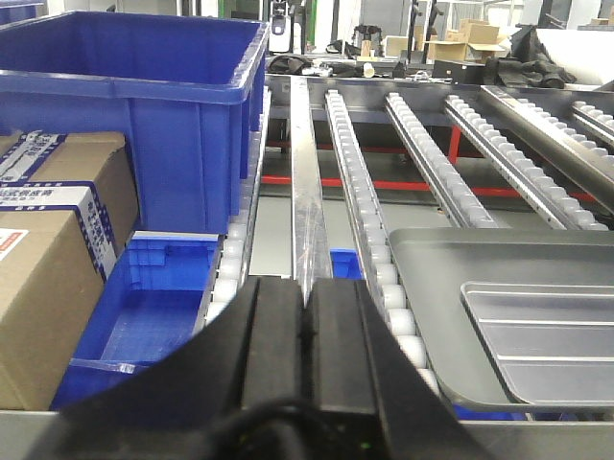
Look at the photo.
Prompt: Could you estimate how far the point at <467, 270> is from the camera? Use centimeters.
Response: Roughly 50.2 centimetres.

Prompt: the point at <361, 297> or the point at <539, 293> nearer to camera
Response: The point at <361, 297>.

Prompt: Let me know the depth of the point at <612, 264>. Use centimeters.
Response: Roughly 51.4 centimetres.

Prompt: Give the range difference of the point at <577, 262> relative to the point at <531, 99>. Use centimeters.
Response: Roughly -57.2 centimetres.

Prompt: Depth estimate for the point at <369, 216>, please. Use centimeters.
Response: Roughly 58.0 centimetres.

